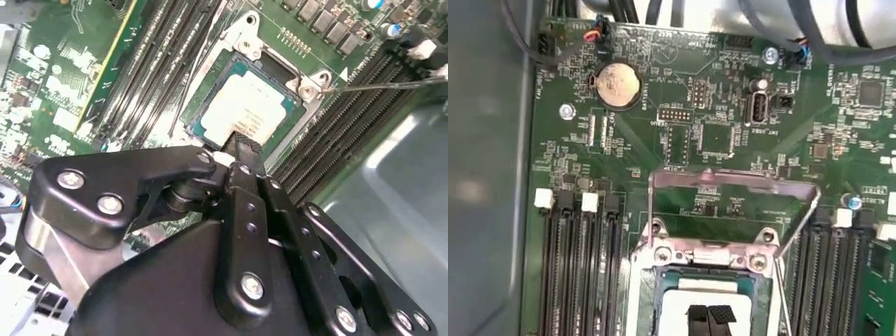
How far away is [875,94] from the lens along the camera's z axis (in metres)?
0.186

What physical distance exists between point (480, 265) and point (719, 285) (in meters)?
0.105

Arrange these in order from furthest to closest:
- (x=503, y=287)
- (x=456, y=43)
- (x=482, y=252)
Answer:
(x=503, y=287) → (x=482, y=252) → (x=456, y=43)

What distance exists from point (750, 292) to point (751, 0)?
14.9 cm

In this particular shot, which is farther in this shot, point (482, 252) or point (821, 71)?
point (821, 71)

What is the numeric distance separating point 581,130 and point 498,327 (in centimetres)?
9.7

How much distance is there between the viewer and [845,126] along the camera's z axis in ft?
0.613

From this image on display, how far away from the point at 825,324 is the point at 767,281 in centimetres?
3.8

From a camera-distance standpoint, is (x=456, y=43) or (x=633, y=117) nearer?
(x=456, y=43)

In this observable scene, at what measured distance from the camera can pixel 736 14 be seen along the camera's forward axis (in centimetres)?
19.8

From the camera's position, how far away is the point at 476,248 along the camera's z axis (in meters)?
0.148

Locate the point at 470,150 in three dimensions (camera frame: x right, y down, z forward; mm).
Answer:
(-71, -6, 137)

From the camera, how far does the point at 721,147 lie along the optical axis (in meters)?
0.188

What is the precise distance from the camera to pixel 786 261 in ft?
0.621

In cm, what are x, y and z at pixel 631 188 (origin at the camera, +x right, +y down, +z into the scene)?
(-2.0, 1.0, 18.9)

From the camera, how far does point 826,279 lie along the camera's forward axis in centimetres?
18.8

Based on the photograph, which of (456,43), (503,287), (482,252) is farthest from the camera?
(503,287)

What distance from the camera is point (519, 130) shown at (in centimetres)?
18.1

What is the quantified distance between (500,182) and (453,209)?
0.118 feet

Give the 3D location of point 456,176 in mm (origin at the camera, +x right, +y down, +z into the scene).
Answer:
(-72, 3, 130)

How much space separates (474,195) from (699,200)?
98 mm

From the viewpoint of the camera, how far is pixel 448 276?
0.425 ft

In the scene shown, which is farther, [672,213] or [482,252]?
[672,213]
